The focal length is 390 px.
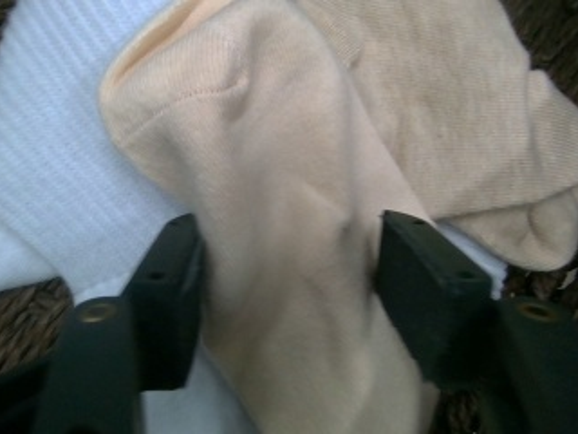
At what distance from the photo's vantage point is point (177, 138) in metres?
0.079

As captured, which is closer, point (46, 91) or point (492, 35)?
point (46, 91)

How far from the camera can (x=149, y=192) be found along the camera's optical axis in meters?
0.096

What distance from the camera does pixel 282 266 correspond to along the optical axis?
0.270ft

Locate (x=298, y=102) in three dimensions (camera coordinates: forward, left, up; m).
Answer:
(0.093, -0.002, 0.027)

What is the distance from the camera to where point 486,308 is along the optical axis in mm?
69

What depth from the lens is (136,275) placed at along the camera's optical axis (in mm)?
67

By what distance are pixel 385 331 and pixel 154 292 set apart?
52 millimetres

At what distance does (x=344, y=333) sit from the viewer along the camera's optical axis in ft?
0.285

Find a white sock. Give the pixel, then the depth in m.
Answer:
(46, 188), 0.089 m

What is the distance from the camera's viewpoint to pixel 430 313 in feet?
0.240

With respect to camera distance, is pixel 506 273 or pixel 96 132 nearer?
pixel 96 132

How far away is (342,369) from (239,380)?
0.022 m

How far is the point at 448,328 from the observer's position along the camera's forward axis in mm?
69

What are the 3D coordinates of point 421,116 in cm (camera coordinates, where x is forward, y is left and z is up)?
(12.6, -4.1, 3.1)

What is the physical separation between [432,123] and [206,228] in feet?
0.274

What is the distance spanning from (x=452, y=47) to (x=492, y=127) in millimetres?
27
